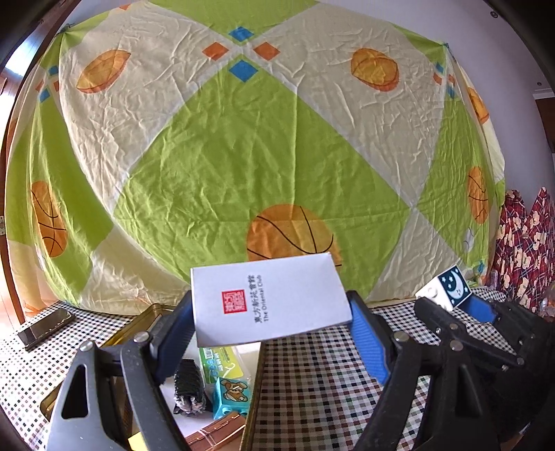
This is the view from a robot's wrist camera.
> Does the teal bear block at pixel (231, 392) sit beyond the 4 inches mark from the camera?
Yep
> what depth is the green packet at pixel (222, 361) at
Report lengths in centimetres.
21.6
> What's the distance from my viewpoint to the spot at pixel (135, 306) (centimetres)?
33.0
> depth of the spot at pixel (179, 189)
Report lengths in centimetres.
28.6
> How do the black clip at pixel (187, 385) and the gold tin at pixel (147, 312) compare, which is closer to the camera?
black clip
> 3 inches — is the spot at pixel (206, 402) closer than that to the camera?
Nope
